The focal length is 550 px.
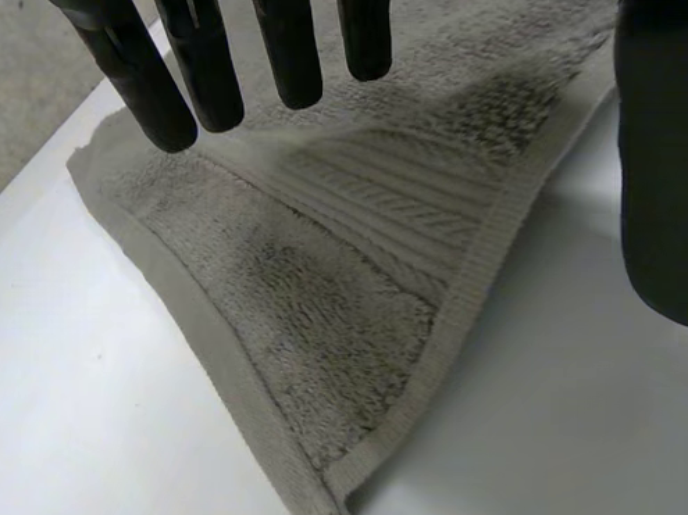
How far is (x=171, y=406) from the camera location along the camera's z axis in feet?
0.823

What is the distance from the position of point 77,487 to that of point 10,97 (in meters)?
0.475

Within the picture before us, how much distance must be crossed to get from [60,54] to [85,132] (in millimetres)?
110

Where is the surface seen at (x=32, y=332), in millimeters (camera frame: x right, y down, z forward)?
(-206, 50, 371)

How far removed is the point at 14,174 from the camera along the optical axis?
0.601 m

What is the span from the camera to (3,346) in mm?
384

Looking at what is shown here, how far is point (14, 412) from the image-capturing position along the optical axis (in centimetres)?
32.5

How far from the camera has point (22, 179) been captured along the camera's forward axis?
0.572m

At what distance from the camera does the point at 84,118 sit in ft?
1.880

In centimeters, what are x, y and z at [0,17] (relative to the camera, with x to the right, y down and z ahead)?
(-34.1, -23.9, 54.6)

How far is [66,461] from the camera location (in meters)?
0.272

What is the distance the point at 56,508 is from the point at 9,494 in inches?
1.77

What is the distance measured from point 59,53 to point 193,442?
1.695 ft

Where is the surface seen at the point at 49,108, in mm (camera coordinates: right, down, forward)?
(-318, -161, 596)

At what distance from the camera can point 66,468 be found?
0.883 feet

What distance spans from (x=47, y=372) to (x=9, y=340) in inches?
3.04

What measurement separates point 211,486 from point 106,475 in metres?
0.066

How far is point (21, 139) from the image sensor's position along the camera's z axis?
1.946ft
